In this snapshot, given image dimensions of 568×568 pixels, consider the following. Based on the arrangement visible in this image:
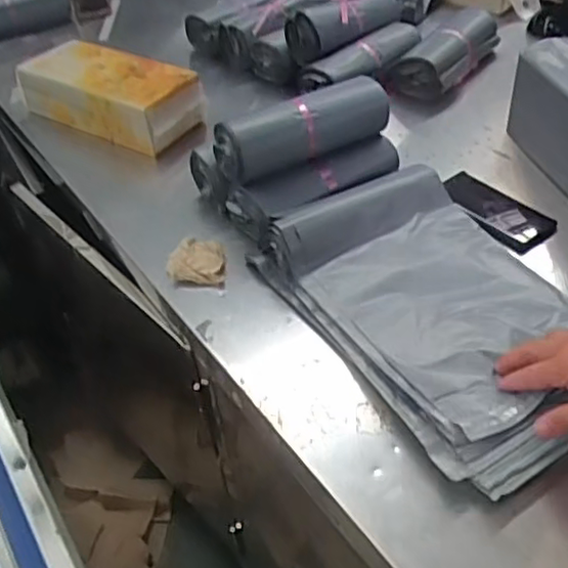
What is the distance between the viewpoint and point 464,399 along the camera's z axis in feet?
2.190

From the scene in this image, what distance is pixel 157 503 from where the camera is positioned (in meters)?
1.569

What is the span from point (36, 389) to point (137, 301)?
0.839 metres

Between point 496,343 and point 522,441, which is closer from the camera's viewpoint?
point 522,441

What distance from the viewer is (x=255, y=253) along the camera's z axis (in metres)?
0.885

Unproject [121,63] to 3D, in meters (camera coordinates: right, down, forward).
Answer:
(-0.279, -0.377, 1.163)

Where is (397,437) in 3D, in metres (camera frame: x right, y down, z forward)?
(0.112, 0.151, 0.674)

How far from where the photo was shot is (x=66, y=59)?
4.001ft

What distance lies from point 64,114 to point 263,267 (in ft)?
1.878

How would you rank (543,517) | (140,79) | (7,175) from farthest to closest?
(7,175) → (140,79) → (543,517)

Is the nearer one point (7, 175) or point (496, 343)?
point (496, 343)

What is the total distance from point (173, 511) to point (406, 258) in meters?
1.012

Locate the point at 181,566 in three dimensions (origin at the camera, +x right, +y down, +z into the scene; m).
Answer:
(-0.219, 0.605, 1.481)

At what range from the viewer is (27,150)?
128.2 centimetres

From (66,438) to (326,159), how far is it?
1.097 meters

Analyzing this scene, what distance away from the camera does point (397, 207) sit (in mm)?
867

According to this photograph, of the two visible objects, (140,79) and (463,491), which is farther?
(140,79)

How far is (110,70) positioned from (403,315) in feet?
2.347

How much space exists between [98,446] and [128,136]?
0.850m

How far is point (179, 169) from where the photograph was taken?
1.146 metres

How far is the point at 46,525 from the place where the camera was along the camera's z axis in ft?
2.630

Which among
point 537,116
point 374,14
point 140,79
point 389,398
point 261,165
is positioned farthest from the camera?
point 374,14

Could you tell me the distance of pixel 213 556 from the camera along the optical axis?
5.005 ft
